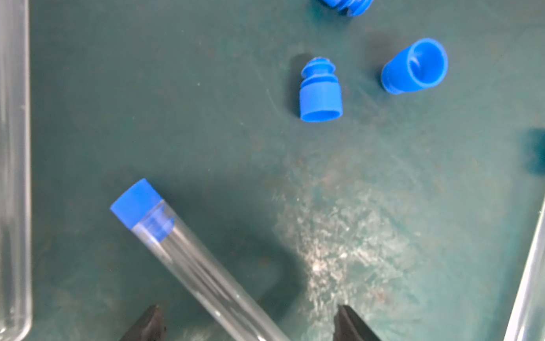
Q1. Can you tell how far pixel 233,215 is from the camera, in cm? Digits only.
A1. 10.5

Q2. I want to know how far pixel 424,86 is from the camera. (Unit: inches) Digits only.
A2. 4.0

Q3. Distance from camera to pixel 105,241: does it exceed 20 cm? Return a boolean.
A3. False

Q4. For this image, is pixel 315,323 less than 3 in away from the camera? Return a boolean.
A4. False

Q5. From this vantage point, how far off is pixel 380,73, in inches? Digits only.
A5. 4.5

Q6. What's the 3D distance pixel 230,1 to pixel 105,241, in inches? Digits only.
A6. 3.9

